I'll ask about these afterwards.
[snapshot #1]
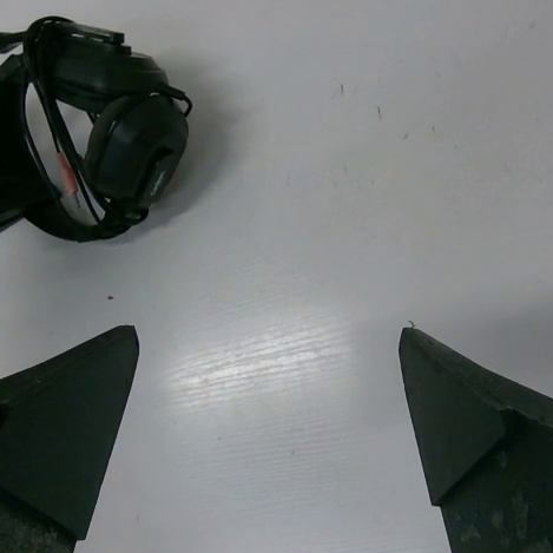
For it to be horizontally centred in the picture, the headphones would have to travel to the right.
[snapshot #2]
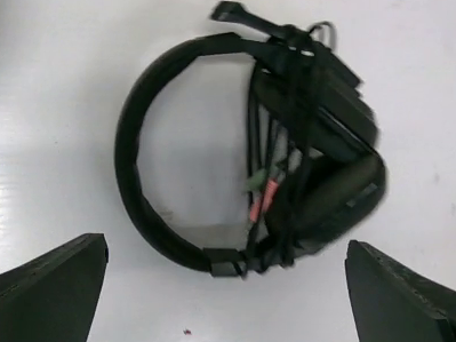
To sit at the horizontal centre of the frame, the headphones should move left.
